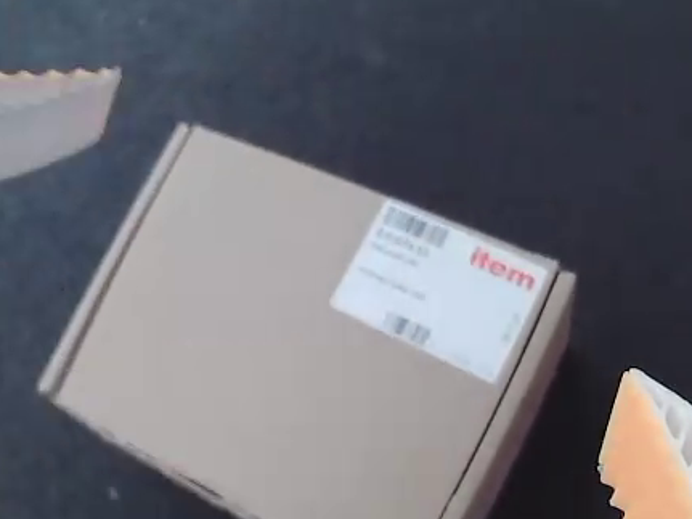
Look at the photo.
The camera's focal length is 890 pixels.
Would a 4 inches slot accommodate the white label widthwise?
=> Yes.
